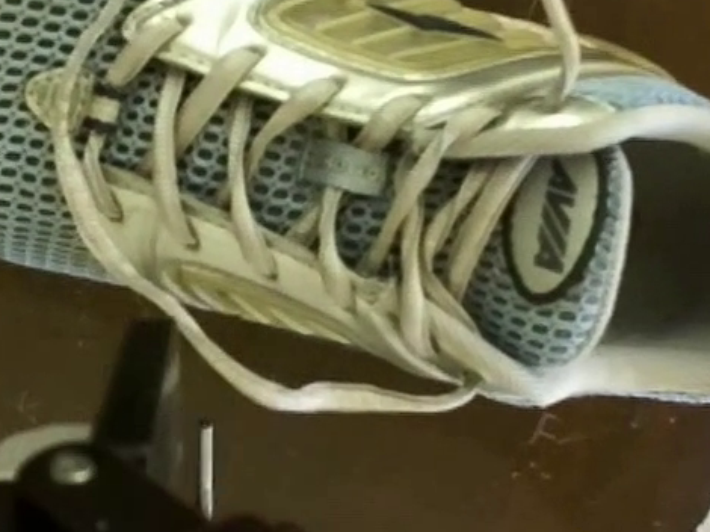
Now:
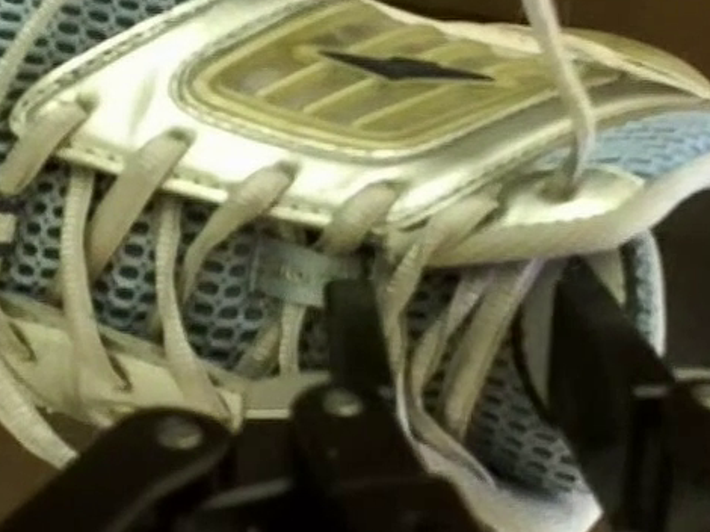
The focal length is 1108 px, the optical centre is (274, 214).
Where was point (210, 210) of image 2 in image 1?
[274, 109]
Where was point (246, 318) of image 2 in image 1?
[294, 200]
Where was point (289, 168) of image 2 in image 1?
[338, 80]
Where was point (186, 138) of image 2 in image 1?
[260, 51]
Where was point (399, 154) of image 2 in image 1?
[425, 78]
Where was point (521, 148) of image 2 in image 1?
[521, 82]
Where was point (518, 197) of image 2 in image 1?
[517, 111]
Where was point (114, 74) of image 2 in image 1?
[205, 2]
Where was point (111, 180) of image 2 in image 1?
[198, 80]
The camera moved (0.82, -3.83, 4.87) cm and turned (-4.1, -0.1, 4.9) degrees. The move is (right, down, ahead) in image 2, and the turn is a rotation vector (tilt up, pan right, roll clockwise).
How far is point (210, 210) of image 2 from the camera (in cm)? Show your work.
Same point in image 1: (274, 109)
Lens distortion: small
Corrected for the turn = (274, 109) rotated by (4.1, 0.1, -4.9) degrees = (263, 29)
Shift in y = 29 - 210 = -181 px
Pixels from centre = 29 - 214 = -185 px
Depth = (focal length * move down - pixels from centre * move ahead) / shift = (1108 * (-3.83) - (-185) * 4.87) / (-181) = (-4243.64 - (-900.95)) / (-181) = -3342.69 / (-181) = 18.5 cm
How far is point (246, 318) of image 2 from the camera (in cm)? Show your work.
Same point in image 1: (294, 200)
Lens distortion: small
Corrected for the turn = (294, 200) rotated by (4.1, 0.1, -4.9) degrees = (291, 119)
Shift in y = 119 - 318 = -199 px
Pixels from centre = 119 - 214 = -95 px
Depth = (focal length * move down - pixels from centre * move ahead) / shift = (1108 * (-3.83) - (-95) * 4.87) / (-199) = (-4243.64 - (-462.65)) / (-199) = -3780.99 / (-199) = 19.0 cm
